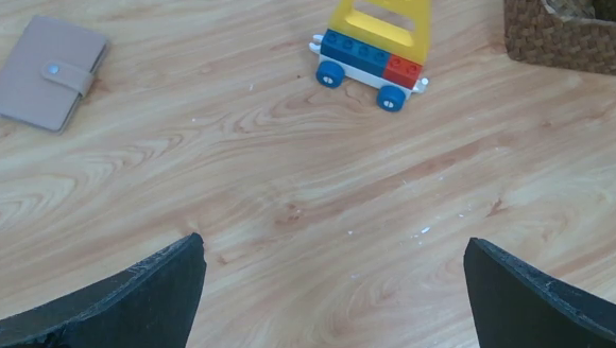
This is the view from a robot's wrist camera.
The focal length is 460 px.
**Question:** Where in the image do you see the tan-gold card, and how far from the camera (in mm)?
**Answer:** Not in view

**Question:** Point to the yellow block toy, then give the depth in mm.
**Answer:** (379, 31), 410 millimetres

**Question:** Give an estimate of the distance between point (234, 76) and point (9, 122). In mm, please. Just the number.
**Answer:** 211

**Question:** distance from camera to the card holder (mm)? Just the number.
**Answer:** 438

